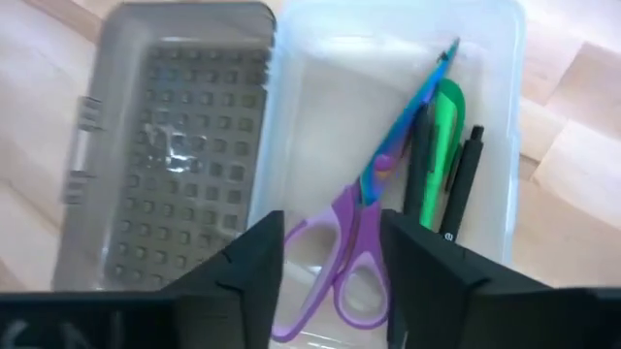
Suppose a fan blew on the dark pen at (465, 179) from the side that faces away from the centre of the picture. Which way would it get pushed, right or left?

left

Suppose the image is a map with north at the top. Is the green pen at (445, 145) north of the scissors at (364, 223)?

yes

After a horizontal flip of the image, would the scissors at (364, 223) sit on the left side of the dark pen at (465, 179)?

no

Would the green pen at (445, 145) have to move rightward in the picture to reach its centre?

no

